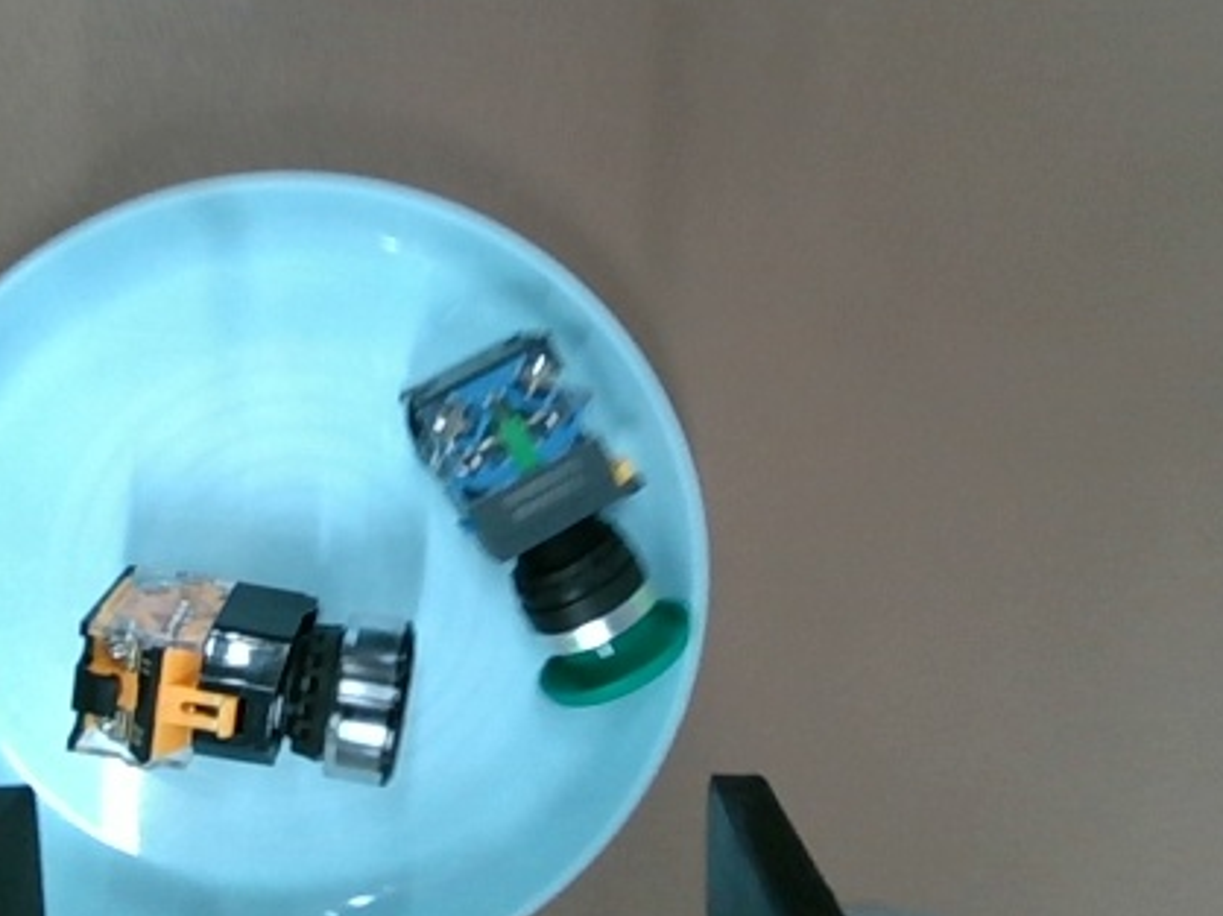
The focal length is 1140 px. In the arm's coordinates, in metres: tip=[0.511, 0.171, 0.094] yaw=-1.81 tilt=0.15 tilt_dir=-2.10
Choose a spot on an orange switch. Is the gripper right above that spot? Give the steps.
Orange switch: pixel (238, 674)
Spot straight below the gripper: (351, 638)
Gap right in the image ≈ -0.023 m
Gap up in the image ≈ -0.004 m
Image right, in the arm's axes = (cos(yaw), sin(yaw)) = (cos(-1.81), sin(-1.81)) = (-0.237, -0.972)
Image up, in the arm's axes = (-sin(yaw), cos(yaw)) = (0.972, -0.237)
Move = gap right · image right + gap up · image up = -0.023 · (-0.237, -0.972) + (-0.004) · (0.972, -0.237) = (0.002, 0.023) m
New position = tip + move = (0.511, 0.171) + (0.002, 0.023) = (0.513, 0.194) m
Distance to move = √(0.002² + 0.023²) = 0.023 m
Lined up (within 0.02 m)? 0.023 ≥ 0.02, so no
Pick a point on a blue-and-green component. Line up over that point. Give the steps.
Blue-and-green component: pixel (531, 484)
Spot straight below the gripper: (351, 638)
Gap right in the image ≈ 0.039 m
Gap up in the image ≈ 0.030 m
Image right, in the arm's axes = (cos(yaw), sin(yaw)) = (cos(-1.81), sin(-1.81)) = (-0.237, -0.972)
Image up, in the arm's axes = (-sin(yaw), cos(yaw)) = (0.972, -0.237)
Move = gap right · image right + gap up · image up = 0.039 · (-0.237, -0.972) + 0.030 · (0.972, -0.237) = (0.020, -0.045) m
New position = tip + move = (0.511, 0.171) + (0.020, -0.045) = (0.531, 0.126) m
Distance to move = √(0.020² + (-0.045)²) = 0.049 m
Lined up before the move (within 0.02 m)? 0.049 ≥ 0.02, so no
